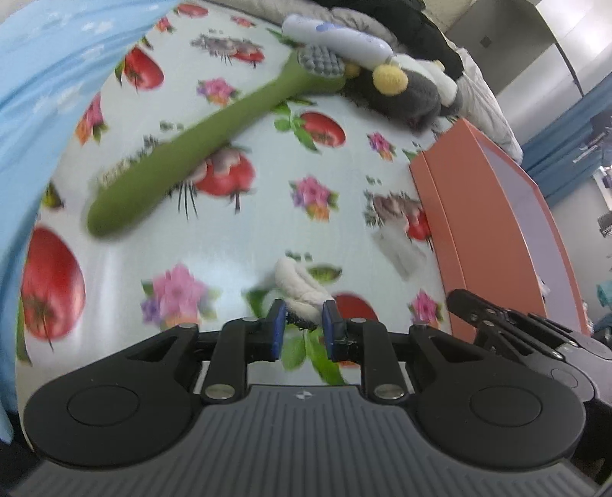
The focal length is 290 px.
### Which of the spot at (338,332) and the spot at (87,347) is at the front, depth-wise?
the spot at (338,332)

### Is the spot at (516,307) nearer to the camera than the spot at (329,128), or the other way round?
the spot at (516,307)

### Compute the depth of the spot at (347,108) in camera coordinates. Roughly is fine.
approximately 428 millimetres

### I want to know how far the spot at (338,332) is from the spot at (87,347). Roughly is fine.
approximately 165 millimetres

### Now determine: the spot at (505,195) or the spot at (280,111), which is farther from the camera?
the spot at (280,111)

